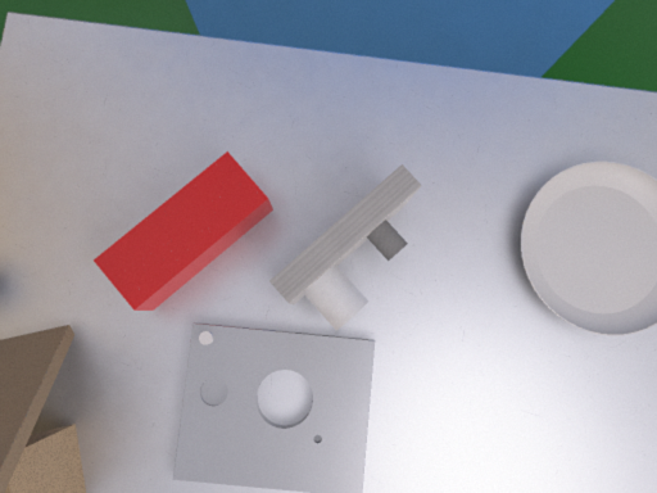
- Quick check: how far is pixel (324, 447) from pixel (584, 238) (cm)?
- 28.3 cm
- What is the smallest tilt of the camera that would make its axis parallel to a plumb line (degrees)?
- 7°
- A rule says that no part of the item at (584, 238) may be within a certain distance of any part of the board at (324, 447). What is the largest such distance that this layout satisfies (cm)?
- 13.7 cm
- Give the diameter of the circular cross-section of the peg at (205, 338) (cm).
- 1.1 cm
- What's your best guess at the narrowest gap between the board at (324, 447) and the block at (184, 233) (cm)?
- 3.1 cm
